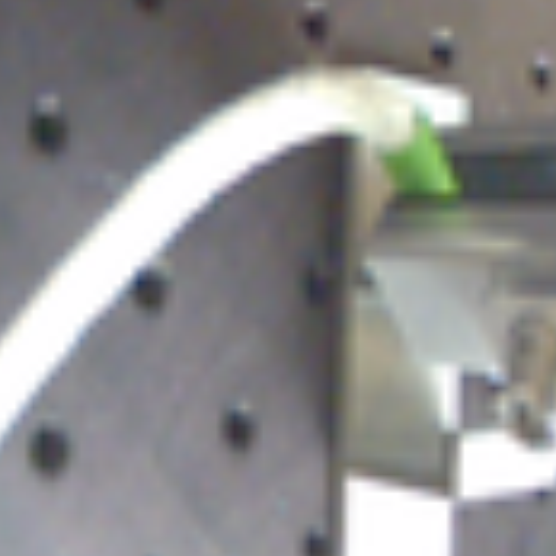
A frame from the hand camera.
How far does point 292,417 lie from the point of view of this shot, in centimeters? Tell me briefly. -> Looks like 17.0 cm.
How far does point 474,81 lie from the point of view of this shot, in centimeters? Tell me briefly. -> Looks like 20.3 cm.
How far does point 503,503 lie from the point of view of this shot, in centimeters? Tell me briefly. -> Looks like 21.0 cm.
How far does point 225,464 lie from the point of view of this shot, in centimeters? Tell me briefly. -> Looks like 16.1 cm.
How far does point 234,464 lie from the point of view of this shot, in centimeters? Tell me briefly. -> Looks like 16.2 cm.
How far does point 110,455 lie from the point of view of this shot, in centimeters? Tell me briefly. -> Looks like 14.7 cm.
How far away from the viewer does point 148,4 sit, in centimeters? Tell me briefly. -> That's 15.6 cm.
